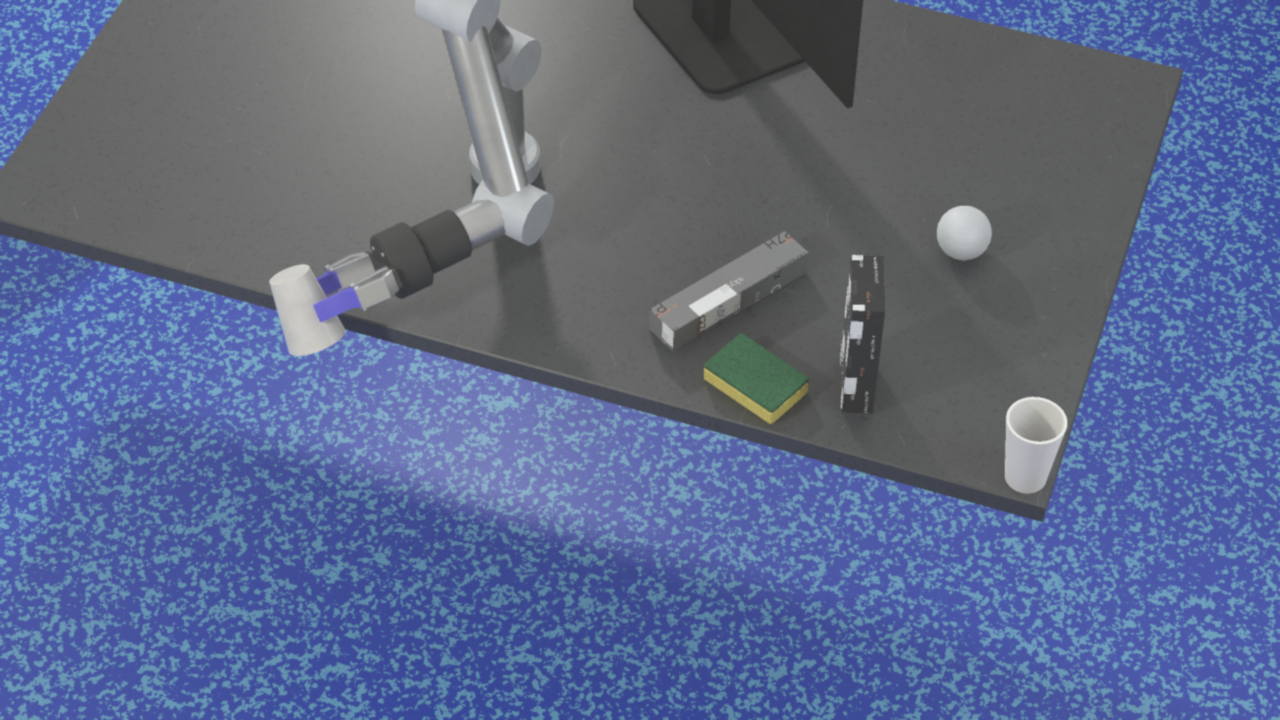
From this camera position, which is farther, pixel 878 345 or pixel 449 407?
pixel 449 407

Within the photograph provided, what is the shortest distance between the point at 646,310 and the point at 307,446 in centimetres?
98.8

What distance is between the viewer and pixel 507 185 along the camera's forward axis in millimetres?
3093

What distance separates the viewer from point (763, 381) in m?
3.087

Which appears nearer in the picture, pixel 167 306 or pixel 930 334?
pixel 930 334

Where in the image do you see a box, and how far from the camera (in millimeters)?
(862, 333), 2985 millimeters

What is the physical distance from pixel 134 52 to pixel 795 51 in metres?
0.871

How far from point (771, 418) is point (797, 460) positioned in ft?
3.104

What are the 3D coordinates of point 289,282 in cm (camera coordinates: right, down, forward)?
(-40.0, -8.8, 301.3)

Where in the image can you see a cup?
(1032,442)

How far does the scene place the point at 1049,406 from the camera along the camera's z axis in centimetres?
297.5

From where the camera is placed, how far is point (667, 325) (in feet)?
10.267

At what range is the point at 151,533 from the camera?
3905mm

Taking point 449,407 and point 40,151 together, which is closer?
point 40,151

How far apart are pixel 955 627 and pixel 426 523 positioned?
2.601ft

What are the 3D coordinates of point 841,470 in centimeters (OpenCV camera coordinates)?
(30.5, 16.7, 399.7)

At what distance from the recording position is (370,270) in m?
3.109

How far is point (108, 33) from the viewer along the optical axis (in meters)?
3.505

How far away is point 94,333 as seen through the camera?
416.0 cm
